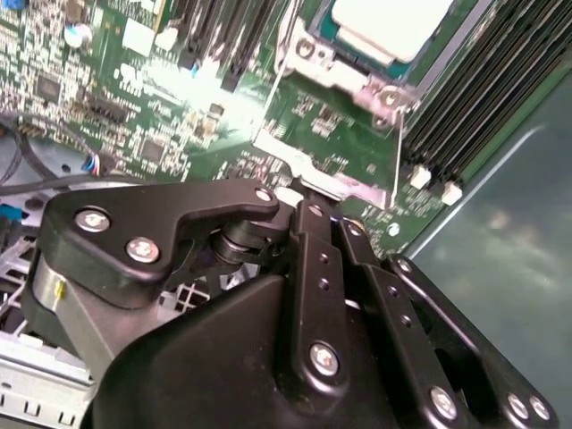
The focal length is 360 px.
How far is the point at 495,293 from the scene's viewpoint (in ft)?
0.722

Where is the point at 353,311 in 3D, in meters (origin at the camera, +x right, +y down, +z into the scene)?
(0.018, 0.026, 0.092)

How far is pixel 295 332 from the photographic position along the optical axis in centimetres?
6.6

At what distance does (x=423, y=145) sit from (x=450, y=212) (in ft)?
0.150

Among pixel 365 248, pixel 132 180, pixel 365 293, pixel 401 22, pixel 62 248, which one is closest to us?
pixel 62 248

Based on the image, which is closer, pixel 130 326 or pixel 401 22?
pixel 130 326

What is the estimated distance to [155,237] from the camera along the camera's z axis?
0.249 ft

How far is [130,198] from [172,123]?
116 millimetres

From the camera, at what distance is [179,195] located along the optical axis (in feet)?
0.306

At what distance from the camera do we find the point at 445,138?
0.595 feet

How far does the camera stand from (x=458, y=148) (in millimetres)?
184

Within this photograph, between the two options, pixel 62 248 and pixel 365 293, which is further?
pixel 365 293

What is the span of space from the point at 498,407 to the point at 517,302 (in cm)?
18.1

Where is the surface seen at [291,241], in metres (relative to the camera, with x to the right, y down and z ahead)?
(0.002, 0.008, 0.102)

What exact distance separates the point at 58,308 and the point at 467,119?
0.609ft

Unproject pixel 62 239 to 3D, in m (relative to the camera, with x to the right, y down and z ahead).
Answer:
(-0.042, 0.005, 0.066)

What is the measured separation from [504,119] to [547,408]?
0.457ft

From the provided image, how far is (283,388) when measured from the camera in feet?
0.199

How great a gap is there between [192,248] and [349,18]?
118 millimetres

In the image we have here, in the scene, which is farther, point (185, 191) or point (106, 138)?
point (106, 138)

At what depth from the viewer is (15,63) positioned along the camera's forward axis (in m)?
0.174

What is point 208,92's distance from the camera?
7.00 inches

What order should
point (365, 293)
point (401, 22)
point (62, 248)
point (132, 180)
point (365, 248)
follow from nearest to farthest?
point (62, 248) → point (365, 293) → point (365, 248) → point (401, 22) → point (132, 180)
